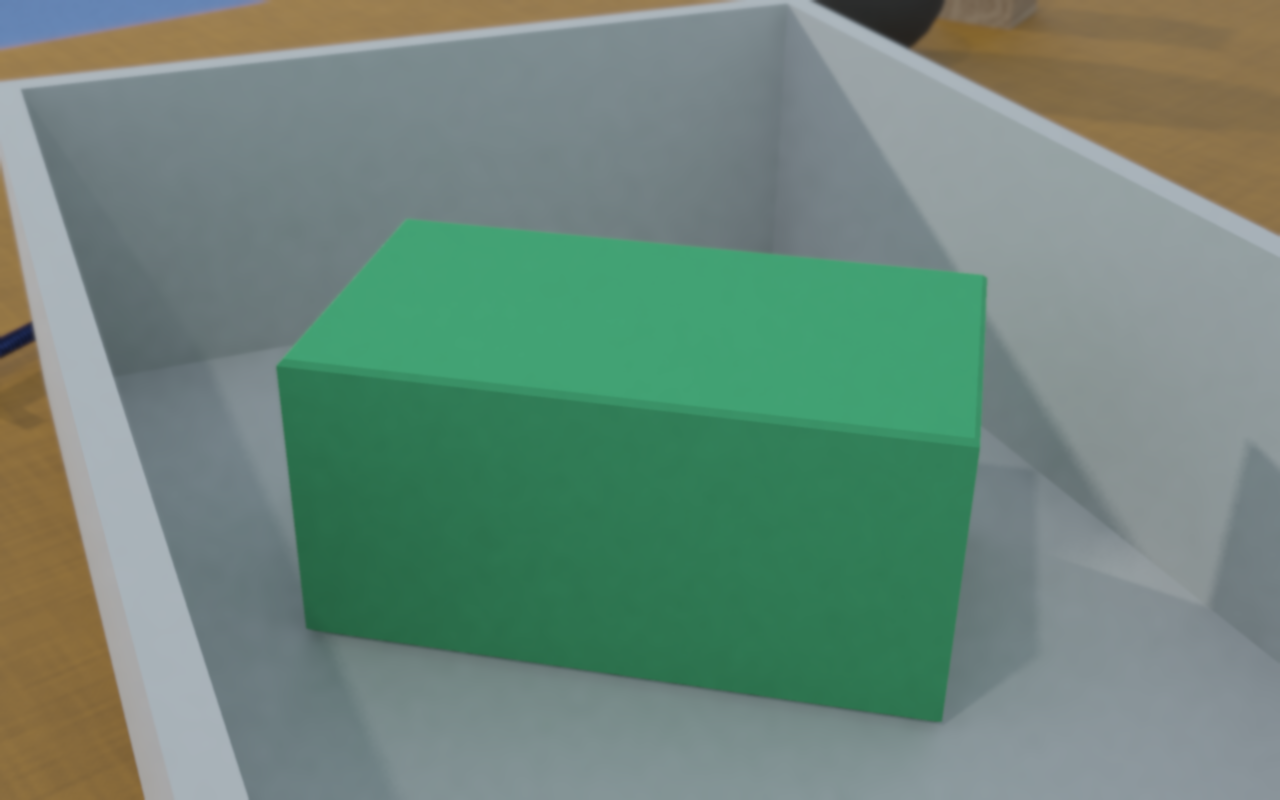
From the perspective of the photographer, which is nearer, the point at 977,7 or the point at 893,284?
the point at 893,284

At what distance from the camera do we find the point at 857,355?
10.42 inches

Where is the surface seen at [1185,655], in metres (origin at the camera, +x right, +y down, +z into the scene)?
(0.100, 0.047, 0.286)

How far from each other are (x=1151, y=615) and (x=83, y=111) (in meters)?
0.25

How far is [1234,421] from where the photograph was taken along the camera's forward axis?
0.927 ft

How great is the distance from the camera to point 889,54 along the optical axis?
364mm

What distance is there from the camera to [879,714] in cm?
27.0

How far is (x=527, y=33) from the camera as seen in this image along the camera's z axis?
0.38 meters

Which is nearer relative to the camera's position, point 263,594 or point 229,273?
point 263,594

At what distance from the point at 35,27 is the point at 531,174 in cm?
292.9

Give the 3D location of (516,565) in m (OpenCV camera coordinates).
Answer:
(-0.021, 0.029, 0.270)

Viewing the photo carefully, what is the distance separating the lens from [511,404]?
0.26m

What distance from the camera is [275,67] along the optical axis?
0.35 meters

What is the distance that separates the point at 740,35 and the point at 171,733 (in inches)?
11.17

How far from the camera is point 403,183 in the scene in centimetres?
38.1

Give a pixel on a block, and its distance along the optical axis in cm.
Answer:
(643, 461), 25.5 cm

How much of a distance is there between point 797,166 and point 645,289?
0.460 feet

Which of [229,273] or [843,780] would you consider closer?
[843,780]
